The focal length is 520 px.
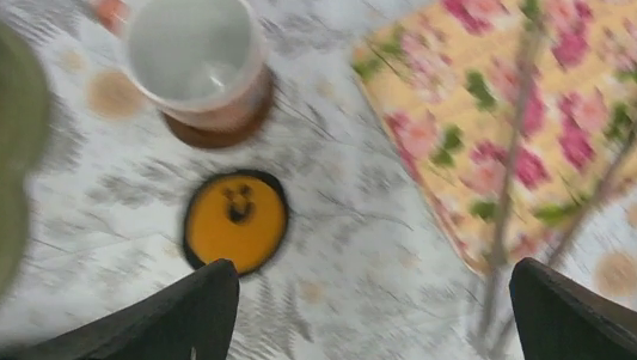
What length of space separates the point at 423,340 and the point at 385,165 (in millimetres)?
140

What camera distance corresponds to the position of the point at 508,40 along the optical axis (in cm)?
42.5

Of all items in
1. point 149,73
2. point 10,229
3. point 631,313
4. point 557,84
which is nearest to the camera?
point 631,313

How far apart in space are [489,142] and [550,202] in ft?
0.230

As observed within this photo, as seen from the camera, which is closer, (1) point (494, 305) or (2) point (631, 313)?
(2) point (631, 313)

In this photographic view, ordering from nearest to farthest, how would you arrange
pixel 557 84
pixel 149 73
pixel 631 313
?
pixel 631 313 → pixel 149 73 → pixel 557 84

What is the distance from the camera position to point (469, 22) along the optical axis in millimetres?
428

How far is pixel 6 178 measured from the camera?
39.3cm

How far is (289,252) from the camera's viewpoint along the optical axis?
400 mm

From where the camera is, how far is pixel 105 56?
1.391 feet

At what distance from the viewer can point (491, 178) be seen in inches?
15.98

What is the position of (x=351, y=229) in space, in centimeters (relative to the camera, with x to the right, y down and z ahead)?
(2.7, 3.9, 40.3)

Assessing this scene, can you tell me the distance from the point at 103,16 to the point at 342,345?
315 mm

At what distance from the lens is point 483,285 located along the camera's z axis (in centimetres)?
39.6

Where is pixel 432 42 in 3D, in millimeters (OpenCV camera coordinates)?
(94, -113, 425)

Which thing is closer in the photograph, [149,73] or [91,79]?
[149,73]

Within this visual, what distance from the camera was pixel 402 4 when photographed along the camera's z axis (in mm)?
435

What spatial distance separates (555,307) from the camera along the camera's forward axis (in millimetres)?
107

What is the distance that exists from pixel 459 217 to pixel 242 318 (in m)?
0.185

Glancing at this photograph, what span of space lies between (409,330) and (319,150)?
158mm

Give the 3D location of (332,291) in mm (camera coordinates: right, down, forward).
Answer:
(12, 86, 395)

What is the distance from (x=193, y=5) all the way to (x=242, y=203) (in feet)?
0.480
